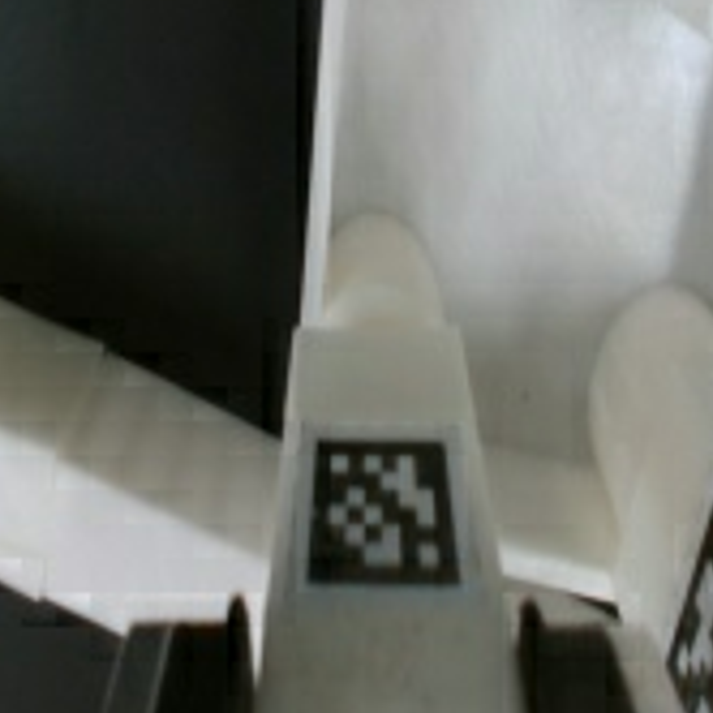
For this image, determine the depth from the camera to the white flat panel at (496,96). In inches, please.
6.0

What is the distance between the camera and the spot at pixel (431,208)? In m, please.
0.157

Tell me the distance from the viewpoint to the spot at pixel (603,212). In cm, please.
15.8

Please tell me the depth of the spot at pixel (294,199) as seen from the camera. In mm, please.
158

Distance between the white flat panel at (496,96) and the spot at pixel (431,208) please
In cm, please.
2.0

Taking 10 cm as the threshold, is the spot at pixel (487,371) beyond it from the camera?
Yes

